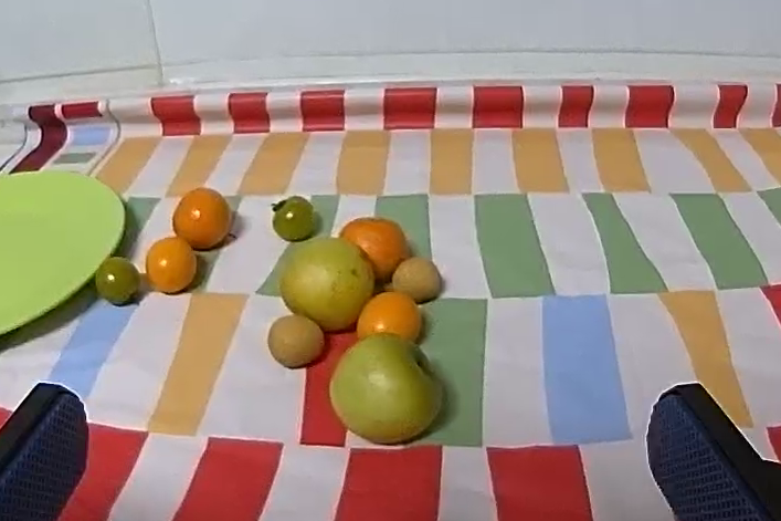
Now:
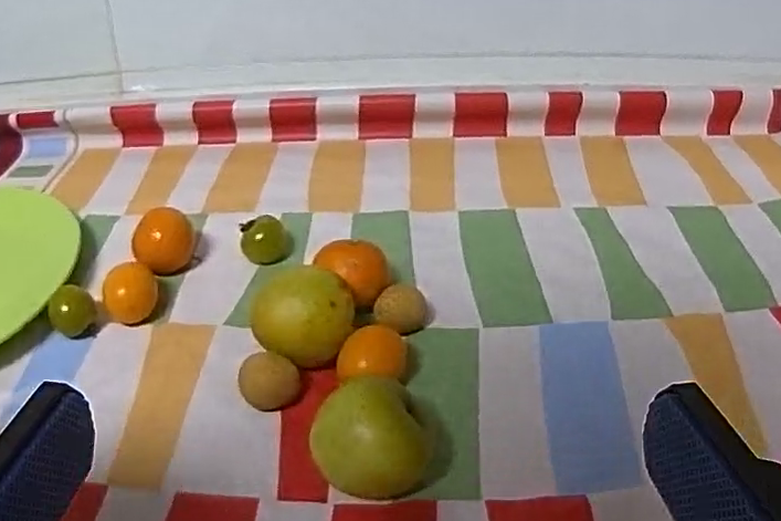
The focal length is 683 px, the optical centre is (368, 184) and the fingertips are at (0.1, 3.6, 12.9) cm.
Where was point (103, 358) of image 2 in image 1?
[144, 323]
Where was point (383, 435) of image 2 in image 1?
[396, 384]
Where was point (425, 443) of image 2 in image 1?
[434, 393]
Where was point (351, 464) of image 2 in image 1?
[367, 409]
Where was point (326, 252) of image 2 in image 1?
[350, 228]
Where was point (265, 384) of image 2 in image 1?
[292, 343]
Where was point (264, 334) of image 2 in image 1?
[292, 299]
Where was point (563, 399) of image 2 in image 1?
[562, 362]
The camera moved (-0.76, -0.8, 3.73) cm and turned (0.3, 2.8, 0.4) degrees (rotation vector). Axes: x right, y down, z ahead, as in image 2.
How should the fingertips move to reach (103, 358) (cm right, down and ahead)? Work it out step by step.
Same point in image 1: (144, 323)
Lens distortion: too large to triangulate
Depth ~ 33.5 cm
Right of the camera ~ -14.1 cm
Down from the camera ~ 9.3 cm
Offset = (right, down, depth) - fingertips = (-14.1, 9.3, 33.5) - (0.1, 3.6, 12.9) = (-14.2, 5.7, 20.6) cm
Would the fingertips close on that exact spot? no
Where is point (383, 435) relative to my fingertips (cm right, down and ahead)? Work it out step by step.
Same point in image 1: (396, 384)
Lens distortion: too large to triangulate
Depth ~ 24.1 cm
Right of the camera ~ 0.5 cm
Down from the camera ~ 9.3 cm
Offset = (right, down, depth) - fingertips = (0.5, 9.3, 24.1) - (0.1, 3.6, 12.9) = (0.4, 5.7, 11.2) cm
Would the fingertips close on that exact spot? no
